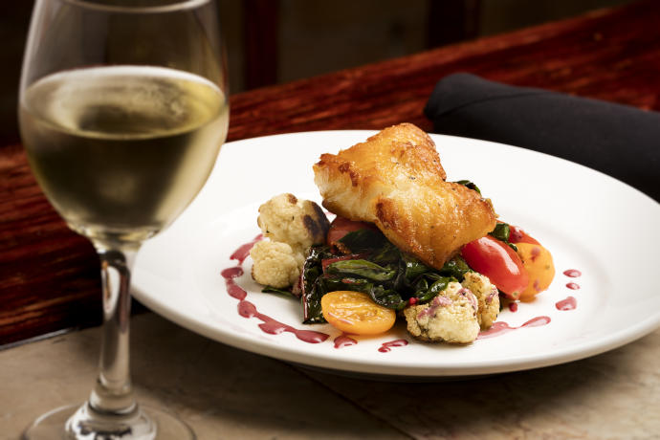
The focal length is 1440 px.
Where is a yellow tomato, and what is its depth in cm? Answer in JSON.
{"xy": [356, 313], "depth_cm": 67.7}
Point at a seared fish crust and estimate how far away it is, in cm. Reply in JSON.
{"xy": [404, 194], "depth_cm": 71.3}
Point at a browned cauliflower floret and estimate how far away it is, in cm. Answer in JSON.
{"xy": [286, 238], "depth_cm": 73.9}
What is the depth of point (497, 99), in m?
0.99
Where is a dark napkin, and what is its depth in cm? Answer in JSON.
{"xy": [552, 125], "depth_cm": 96.2}
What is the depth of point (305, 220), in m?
0.74
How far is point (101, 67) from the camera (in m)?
0.54
